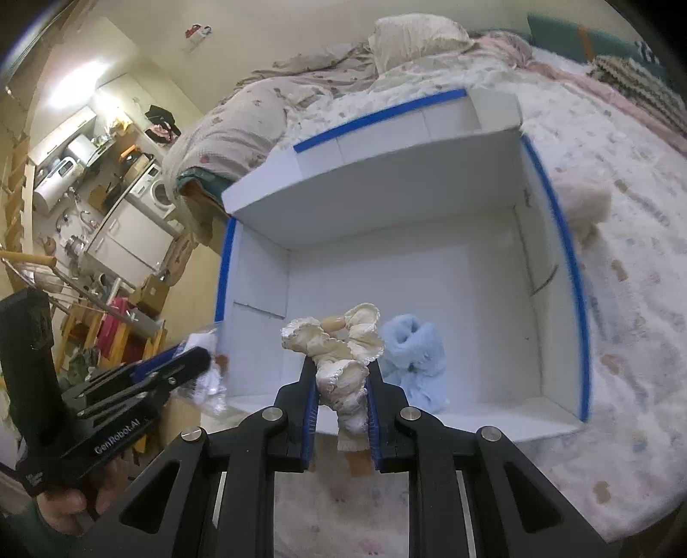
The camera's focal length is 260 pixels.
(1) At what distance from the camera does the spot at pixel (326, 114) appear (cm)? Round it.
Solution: Roughly 79cm.
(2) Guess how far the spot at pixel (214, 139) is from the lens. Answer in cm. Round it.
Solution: About 53cm.
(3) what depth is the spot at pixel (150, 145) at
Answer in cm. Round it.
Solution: The camera is 206cm from the spot at pixel (150, 145).
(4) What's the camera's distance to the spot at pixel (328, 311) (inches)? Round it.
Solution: Roughly 13in from the viewpoint.
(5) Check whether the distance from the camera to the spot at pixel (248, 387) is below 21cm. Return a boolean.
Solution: false
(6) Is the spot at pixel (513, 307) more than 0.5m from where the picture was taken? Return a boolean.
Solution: false
